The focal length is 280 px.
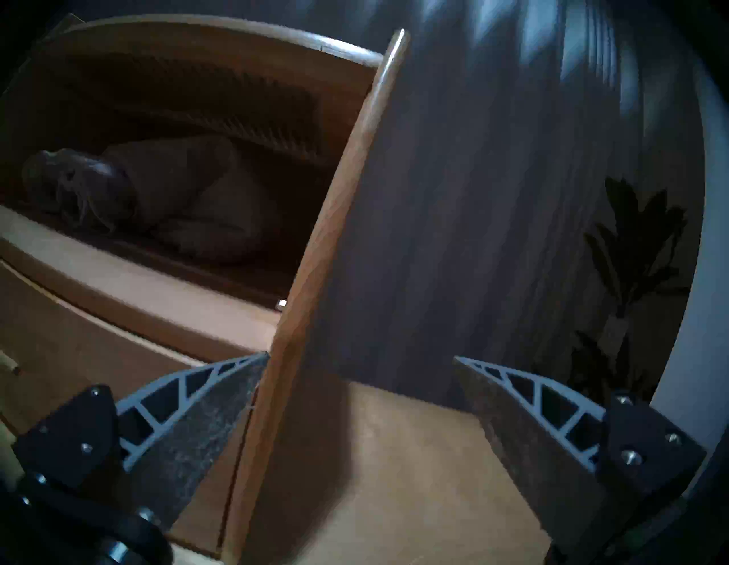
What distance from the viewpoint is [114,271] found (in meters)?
0.149

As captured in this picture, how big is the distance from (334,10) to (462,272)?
1.136 m

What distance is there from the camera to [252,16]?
88.0cm

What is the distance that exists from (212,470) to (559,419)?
0.160 meters

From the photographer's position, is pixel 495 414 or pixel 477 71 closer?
pixel 495 414

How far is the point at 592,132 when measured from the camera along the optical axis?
1008mm

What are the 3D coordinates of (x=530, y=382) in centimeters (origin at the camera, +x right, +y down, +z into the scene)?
(4.9, 3.0, 7.5)

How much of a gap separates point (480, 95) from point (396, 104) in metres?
0.338

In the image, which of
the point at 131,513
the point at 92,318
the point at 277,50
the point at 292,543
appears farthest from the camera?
the point at 292,543

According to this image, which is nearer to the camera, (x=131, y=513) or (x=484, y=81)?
(x=131, y=513)

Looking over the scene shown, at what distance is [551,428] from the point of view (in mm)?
57

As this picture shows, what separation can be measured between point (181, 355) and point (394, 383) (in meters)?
1.007

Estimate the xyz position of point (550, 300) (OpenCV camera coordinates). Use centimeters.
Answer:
(76.8, 8.0, 105.3)

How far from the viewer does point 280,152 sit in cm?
32.8

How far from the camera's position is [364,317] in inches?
39.55

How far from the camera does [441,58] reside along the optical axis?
955 millimetres

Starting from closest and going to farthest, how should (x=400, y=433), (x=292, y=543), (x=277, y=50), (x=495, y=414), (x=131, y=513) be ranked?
(x=131, y=513), (x=495, y=414), (x=277, y=50), (x=292, y=543), (x=400, y=433)

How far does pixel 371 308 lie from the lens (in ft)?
3.290

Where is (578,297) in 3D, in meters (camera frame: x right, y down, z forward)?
(0.921, 0.074, 1.067)

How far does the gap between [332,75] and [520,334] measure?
1.168 m

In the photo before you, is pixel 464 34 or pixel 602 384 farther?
pixel 464 34

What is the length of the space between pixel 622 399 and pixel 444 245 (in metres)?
0.996

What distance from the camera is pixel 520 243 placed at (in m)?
1.019
